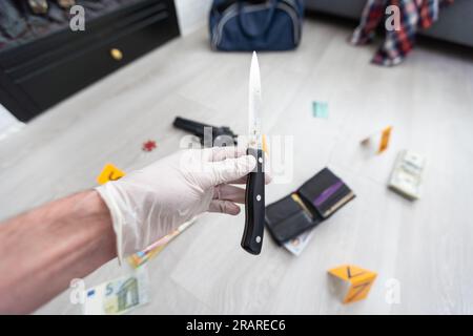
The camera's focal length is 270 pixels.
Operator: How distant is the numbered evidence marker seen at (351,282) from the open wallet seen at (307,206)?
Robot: 15.5 centimetres
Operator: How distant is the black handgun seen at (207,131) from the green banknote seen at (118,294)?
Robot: 38.9 centimetres
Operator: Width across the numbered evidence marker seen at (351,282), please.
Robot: 6.8 centimetres
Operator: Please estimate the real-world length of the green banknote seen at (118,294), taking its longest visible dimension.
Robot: 11.8 centimetres
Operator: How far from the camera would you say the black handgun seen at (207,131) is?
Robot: 65.4 centimetres
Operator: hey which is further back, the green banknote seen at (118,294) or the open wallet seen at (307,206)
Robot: the open wallet
